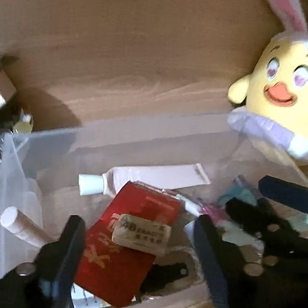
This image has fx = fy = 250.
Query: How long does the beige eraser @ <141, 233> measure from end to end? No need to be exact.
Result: The physical length of the beige eraser @ <141, 233> comes to roughly 4cm.
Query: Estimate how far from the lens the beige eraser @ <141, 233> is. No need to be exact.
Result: As far as I can tell, the beige eraser @ <141, 233> is 18cm from the camera.
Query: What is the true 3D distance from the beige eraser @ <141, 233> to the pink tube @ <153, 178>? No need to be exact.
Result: The distance of the beige eraser @ <141, 233> from the pink tube @ <153, 178> is about 9cm.
